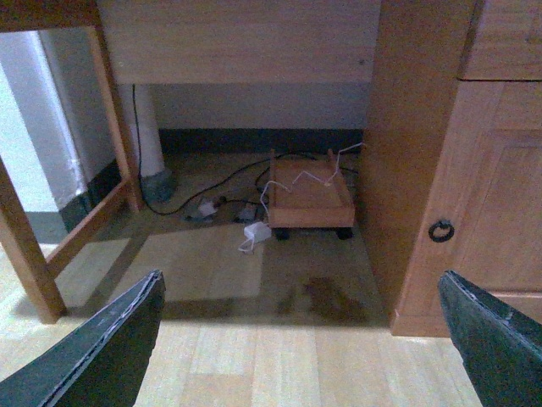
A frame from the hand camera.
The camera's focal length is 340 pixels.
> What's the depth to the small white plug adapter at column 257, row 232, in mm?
1016 mm
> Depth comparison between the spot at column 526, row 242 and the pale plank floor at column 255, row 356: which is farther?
the pale plank floor at column 255, row 356
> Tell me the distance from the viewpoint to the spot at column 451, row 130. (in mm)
482 mm
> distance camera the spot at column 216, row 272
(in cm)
89.9 cm
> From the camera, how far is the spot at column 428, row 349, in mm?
691 mm
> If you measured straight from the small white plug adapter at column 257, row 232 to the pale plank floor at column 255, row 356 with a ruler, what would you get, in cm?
40.1 cm
